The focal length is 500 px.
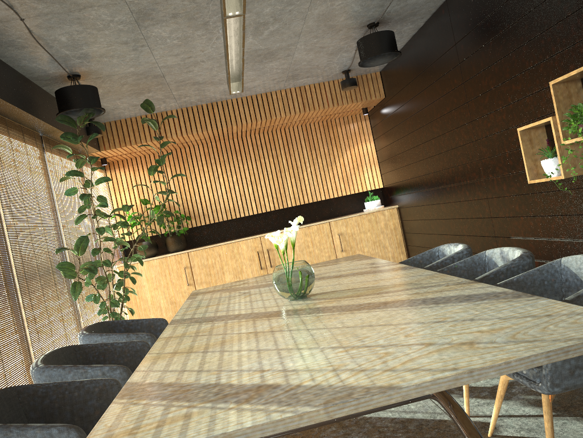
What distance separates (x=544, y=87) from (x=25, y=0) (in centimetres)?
423

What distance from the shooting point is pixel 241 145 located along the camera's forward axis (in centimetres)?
919

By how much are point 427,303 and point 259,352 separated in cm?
87

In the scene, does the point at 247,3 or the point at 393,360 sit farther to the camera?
the point at 247,3

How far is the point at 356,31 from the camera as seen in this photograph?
6103mm

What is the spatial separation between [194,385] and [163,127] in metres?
6.55

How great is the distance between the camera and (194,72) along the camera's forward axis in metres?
6.36

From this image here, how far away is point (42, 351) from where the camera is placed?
16.1 ft

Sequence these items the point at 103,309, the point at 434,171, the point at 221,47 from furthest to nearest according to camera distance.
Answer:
1. the point at 434,171
2. the point at 103,309
3. the point at 221,47

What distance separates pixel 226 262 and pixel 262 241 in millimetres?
693

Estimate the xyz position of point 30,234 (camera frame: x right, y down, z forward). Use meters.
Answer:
(-2.69, 0.16, 5.20)

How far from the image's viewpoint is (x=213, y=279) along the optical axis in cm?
850

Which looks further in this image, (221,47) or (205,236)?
(205,236)

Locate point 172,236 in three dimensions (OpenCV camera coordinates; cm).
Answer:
(-203, 30, 861)

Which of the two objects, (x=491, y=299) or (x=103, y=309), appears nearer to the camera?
(x=491, y=299)

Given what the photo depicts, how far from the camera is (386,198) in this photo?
9430 millimetres

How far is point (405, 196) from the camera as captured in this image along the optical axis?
838 centimetres

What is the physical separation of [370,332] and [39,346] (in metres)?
3.93

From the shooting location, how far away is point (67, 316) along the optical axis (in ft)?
18.8

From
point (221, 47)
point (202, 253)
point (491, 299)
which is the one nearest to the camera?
point (491, 299)

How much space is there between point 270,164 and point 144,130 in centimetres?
234

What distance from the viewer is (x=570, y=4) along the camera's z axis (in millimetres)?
3810

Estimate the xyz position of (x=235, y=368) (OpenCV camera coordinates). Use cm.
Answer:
(-23, 61, 205)
